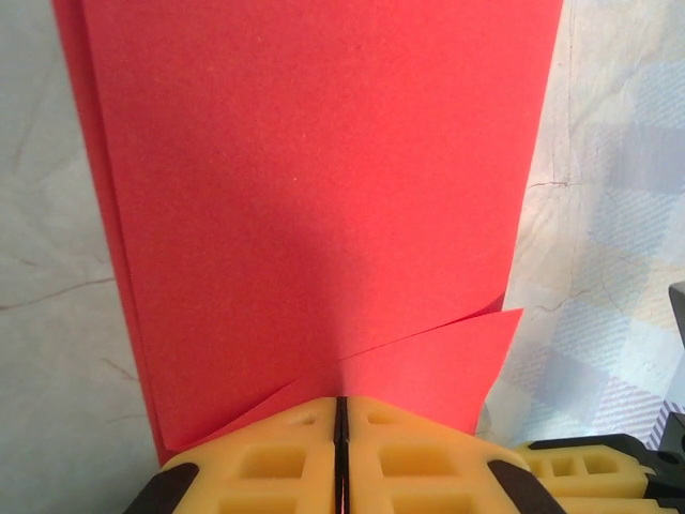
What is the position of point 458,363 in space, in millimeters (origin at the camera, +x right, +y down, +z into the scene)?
(36, 31, 125)

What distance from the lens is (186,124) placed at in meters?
0.055

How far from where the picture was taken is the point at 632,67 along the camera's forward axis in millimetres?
146

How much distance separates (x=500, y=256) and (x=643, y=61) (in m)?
0.100

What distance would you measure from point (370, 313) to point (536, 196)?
0.071m

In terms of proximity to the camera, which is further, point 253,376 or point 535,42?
point 535,42

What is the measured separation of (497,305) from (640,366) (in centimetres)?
28.2

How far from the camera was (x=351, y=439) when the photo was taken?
0.069m

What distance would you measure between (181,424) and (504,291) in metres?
0.102

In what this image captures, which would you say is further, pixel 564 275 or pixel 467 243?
pixel 564 275

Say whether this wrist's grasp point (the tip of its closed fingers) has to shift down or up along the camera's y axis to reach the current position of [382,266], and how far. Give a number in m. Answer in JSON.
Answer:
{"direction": "up", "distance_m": 0.034}

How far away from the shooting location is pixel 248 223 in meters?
0.066

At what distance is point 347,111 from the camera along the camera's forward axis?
0.239ft

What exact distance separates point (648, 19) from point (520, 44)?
0.268ft

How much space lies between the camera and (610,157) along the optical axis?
0.519ft

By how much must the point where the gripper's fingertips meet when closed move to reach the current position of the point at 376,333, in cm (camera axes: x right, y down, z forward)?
(0.8, -1.8, 0.2)

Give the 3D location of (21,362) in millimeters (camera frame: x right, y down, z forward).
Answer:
(-39, 13, 51)

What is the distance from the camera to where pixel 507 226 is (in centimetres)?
12.1

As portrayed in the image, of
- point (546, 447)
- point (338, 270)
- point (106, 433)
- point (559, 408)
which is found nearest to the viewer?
point (106, 433)

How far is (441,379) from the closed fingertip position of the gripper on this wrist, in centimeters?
4.0

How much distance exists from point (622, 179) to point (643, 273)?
0.345 feet

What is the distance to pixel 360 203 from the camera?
0.264ft

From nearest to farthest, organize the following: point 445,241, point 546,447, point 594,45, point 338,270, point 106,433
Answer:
point 106,433, point 338,270, point 445,241, point 594,45, point 546,447

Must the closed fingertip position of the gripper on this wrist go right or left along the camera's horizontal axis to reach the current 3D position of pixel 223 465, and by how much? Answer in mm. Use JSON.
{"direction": "left", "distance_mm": 18}

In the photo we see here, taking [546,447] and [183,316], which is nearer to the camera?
[183,316]

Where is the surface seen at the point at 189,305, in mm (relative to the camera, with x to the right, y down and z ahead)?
(-22, 7, 63)

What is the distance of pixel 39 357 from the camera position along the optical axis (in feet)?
0.171
